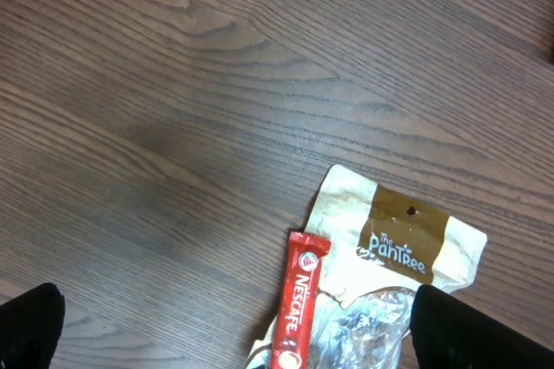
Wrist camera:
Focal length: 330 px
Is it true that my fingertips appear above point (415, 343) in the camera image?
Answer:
Yes.
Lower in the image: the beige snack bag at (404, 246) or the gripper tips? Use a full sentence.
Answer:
The gripper tips are lower in the image.
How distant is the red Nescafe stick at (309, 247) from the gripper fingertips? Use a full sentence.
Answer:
Measured from the fingertips, the red Nescafe stick at (309, 247) is 19.1 centimetres away.
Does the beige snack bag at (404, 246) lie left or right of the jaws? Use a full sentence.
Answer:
To reach the beige snack bag at (404, 246), the hand has to go right.
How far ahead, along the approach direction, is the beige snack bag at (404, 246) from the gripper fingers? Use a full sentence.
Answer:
Ignoring sideways offset, the beige snack bag at (404, 246) is ahead of the fingertips along the gripper's pointing direction by 15.6 centimetres.
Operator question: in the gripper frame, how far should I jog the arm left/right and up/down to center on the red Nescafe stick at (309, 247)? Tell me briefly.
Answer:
You'd move 6.2 centimetres right and 9.5 centimetres down.
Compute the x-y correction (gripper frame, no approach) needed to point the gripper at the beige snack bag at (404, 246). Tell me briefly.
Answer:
Move 14.2 centimetres right and 9.6 centimetres down.
